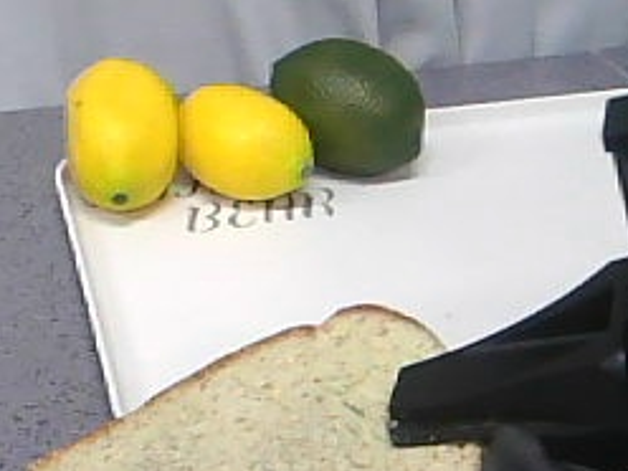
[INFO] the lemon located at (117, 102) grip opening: 6 cm
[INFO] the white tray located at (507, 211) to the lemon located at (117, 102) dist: 21 cm
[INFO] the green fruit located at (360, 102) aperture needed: 6 cm
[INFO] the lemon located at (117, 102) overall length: 8 cm
